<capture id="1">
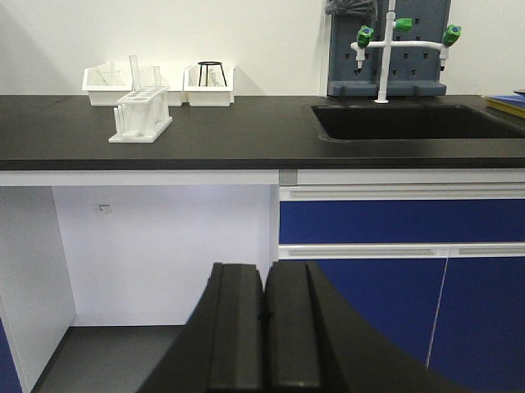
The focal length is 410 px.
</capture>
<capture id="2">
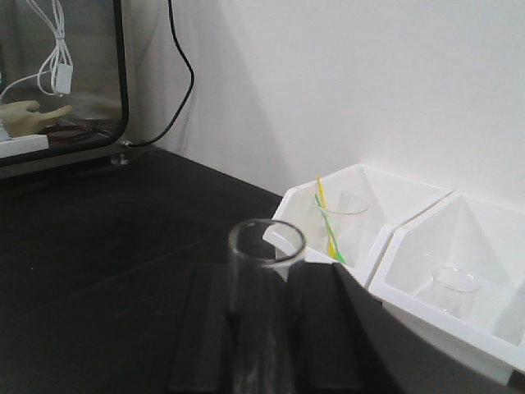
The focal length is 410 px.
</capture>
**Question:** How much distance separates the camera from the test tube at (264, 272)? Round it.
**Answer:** 10 cm

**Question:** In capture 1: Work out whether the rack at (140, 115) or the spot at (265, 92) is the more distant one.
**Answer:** the spot at (265, 92)

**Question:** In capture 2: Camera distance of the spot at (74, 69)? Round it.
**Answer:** 85 cm

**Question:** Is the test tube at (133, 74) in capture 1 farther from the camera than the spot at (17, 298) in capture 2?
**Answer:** yep

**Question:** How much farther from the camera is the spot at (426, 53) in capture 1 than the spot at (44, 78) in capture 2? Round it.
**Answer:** 63 cm

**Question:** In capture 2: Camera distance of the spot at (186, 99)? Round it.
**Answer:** 98 cm

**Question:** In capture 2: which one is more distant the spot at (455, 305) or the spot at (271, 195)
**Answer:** the spot at (271, 195)

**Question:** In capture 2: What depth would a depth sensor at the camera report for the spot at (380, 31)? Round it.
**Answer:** 63 cm

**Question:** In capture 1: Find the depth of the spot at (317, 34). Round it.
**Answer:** 145 cm

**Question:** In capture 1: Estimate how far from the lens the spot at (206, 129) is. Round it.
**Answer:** 104 cm

